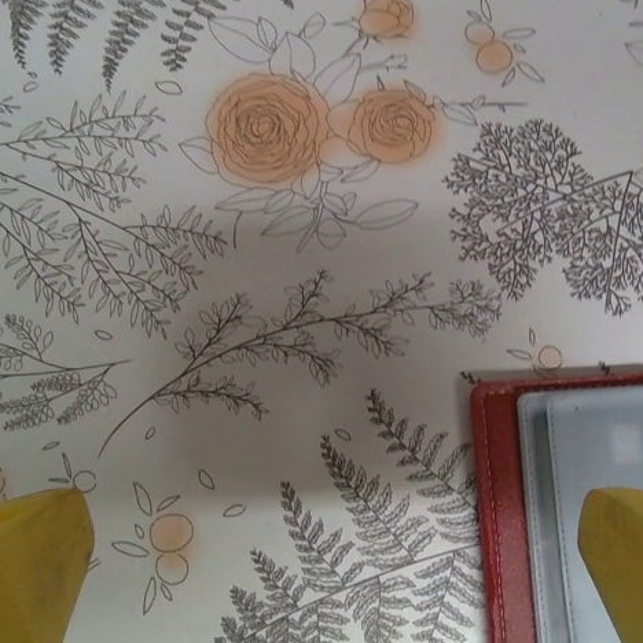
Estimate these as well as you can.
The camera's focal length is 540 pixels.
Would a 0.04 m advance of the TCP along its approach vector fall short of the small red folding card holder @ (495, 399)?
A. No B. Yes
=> B
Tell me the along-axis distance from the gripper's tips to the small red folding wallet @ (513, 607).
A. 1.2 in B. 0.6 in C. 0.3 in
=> A
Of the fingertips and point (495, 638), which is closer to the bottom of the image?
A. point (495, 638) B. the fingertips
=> A
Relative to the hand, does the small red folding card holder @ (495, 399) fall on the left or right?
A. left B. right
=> B
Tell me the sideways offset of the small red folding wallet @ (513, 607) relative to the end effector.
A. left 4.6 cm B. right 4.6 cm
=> B
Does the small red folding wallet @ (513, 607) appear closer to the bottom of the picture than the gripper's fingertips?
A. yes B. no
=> A
